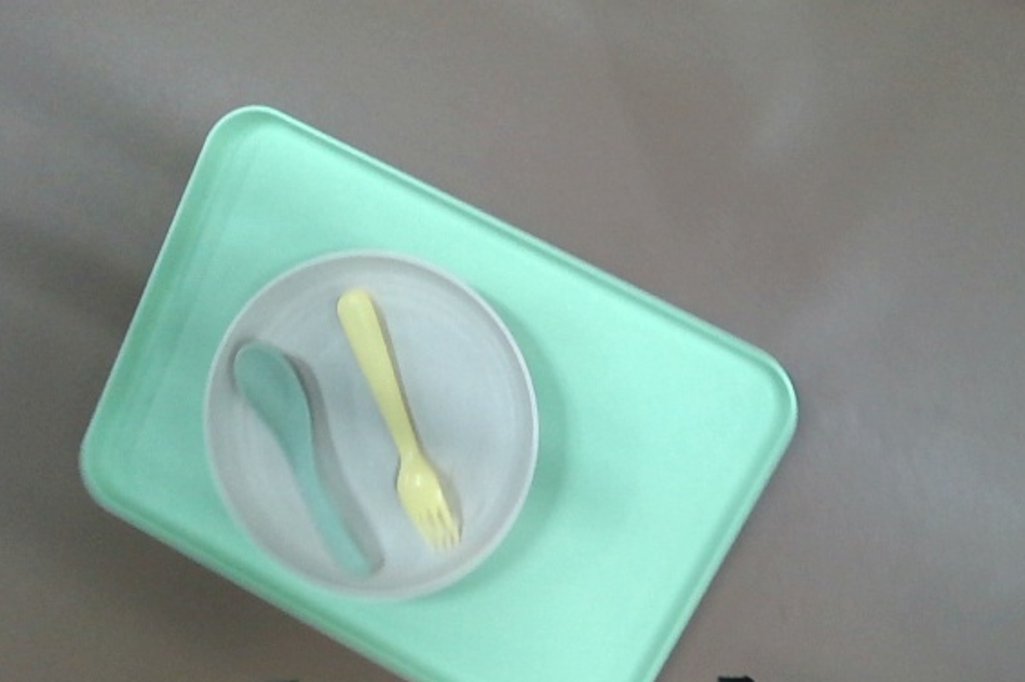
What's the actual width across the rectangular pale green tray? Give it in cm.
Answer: about 37.6 cm
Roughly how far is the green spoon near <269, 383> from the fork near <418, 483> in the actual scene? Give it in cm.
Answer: about 10.1 cm
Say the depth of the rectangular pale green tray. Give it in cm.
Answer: about 39.8 cm
